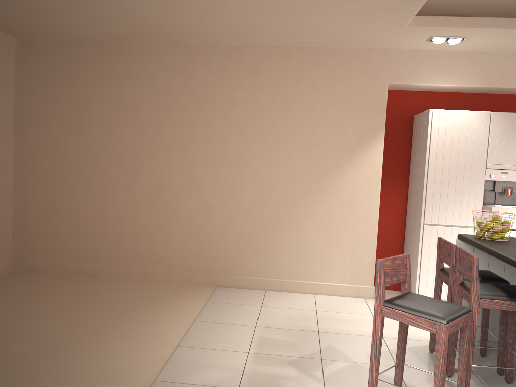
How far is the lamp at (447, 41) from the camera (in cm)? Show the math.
Edge pixels: (429, 40), (462, 41)
True span ≈ 35.9 cm
Span in the image = √((462 - 429)² + (41 - 40)²) = 33 px
Focal length ≈ 450 px
Distance = focal length · true span / span in the image = 450 · 35.9 / 33 = 489.5 cm
